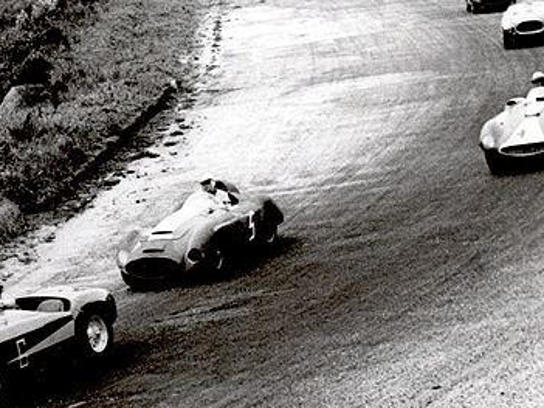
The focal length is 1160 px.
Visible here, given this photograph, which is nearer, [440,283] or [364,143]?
[440,283]

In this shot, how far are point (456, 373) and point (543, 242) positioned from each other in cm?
460

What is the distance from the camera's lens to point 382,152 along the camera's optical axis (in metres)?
22.2

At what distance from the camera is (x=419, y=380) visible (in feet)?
35.4

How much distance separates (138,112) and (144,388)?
15870mm

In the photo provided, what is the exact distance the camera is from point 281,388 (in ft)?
36.2

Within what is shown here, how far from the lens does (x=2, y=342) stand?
11.4m

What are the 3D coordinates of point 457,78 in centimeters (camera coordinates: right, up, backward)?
(450, 304, -2814)

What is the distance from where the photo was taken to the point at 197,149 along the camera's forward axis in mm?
24761

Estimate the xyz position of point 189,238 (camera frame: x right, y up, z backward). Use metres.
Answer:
(-1.09, -0.45, -15.34)

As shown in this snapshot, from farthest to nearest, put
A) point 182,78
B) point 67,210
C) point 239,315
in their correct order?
point 182,78 > point 67,210 > point 239,315

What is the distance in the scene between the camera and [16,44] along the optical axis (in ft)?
139

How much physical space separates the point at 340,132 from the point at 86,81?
9.52 meters

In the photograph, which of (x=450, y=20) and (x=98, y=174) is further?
(x=450, y=20)

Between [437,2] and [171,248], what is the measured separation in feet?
93.4

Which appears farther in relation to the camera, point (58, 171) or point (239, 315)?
point (58, 171)

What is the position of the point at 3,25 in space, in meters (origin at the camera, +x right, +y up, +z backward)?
(-11.50, 7.64, -49.58)

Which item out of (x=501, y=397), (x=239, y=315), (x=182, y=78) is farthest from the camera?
(x=182, y=78)

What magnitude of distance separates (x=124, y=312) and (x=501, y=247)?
16.1 ft

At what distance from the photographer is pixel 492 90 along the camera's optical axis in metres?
26.1

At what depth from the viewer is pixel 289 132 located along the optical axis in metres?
25.3

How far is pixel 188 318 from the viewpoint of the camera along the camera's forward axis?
13923mm

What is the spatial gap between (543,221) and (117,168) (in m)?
10.1
